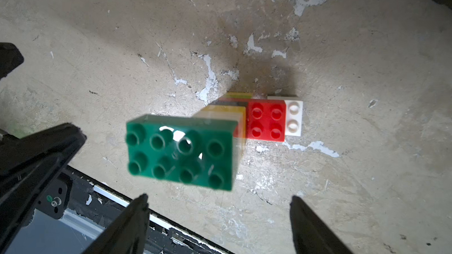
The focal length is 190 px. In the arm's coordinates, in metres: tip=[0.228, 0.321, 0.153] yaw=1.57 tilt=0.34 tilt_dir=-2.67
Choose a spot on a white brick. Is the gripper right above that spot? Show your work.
White brick: pixel (293, 119)
Going straight down, the gripper lands at: (234, 122)
Offset right in the picture ≈ 0.059 m
Offset up in the picture ≈ 0.018 m
Picture right, in the arm's axes = (cos(yaw), sin(yaw)) = (cos(1.57), sin(1.57)) = (0.001, 1.000)
Picture up, in the arm's axes = (-sin(yaw), cos(yaw)) = (-1.000, 0.001)
Move = offset right × picture right + offset up × picture up = 0.059 × (0.001, 1.000) + 0.018 × (-1.000, 0.001) = (-0.018, 0.059) m
New position = tip + move = (0.228, 0.321) + (-0.018, 0.059) = (0.210, 0.380) m
Length of the move = √((-0.018)² + 0.059²) = 0.062 m
Lined up (within 0.02 m)? 0.062 ≥ 0.02, so no
